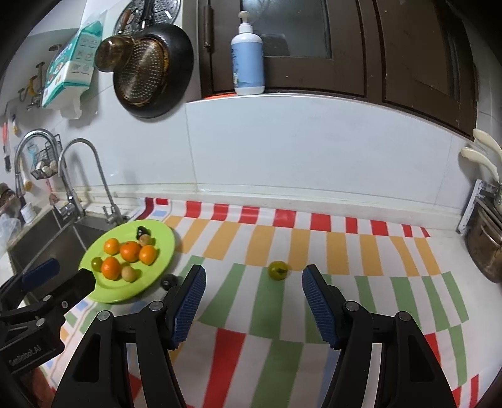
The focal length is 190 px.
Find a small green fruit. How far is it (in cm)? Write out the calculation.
Position in the image: (278, 270)
Opposite edges: (267, 267), (287, 273)
Span in pixels = sqrt((287 - 267)^2 + (273 - 267)^2) = 21 px
Physical span ≈ 3.0 cm
Depth = focal length * physical span / span in pixels = 190 * 3.0 / 21 = 27.1 cm
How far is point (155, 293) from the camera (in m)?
0.251
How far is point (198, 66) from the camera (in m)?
0.322
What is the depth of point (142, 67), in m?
0.248
